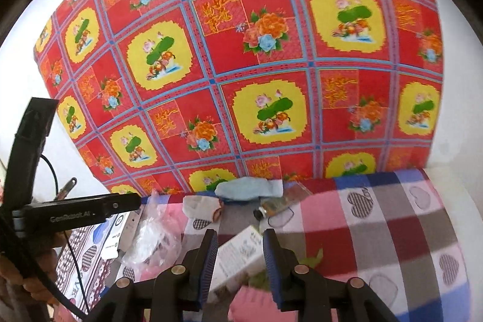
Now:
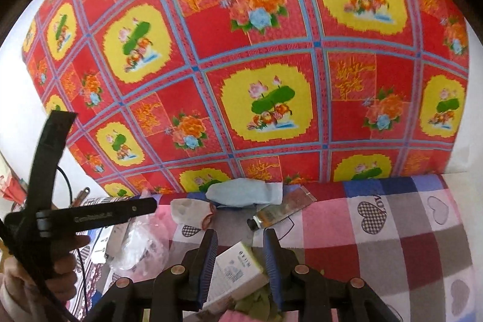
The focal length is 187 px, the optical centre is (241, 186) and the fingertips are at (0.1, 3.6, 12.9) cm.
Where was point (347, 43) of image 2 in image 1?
[335, 62]
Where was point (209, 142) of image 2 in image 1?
[219, 144]
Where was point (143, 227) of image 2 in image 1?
[155, 222]
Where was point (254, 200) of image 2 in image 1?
[259, 194]
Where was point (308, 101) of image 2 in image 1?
[303, 110]
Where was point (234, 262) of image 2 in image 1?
[248, 241]
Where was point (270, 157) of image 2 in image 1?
[271, 158]
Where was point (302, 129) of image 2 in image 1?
[298, 132]
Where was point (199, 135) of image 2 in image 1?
[211, 138]
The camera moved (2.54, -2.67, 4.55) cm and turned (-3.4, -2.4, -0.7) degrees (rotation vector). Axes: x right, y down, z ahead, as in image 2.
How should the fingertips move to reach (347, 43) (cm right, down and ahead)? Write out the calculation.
Same point in image 1: (335, 62)
Lens distortion: too large to triangulate
Depth ≈ 13.7 cm
Right of the camera ≈ 11.9 cm
Down from the camera ≈ -16.0 cm
From the fingertips = (right, down, depth) − fingertips = (11.9, -16.0, 13.7) − (0.1, 3.6, 12.9) = (11.8, -19.6, 0.8) cm
Between the fingers? no
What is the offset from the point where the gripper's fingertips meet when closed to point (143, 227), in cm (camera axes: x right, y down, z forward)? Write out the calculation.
Same point in image 1: (155, 222)
Lens distortion: too large to triangulate
Depth ≈ 31.7 cm
Right of the camera ≈ -18.7 cm
Down from the camera ≈ 7.8 cm
From the fingertips = (right, down, depth) − fingertips = (-18.7, 7.8, 31.7) − (0.1, 3.6, 12.9) = (-18.8, 4.2, 18.8) cm
Between the fingers? no
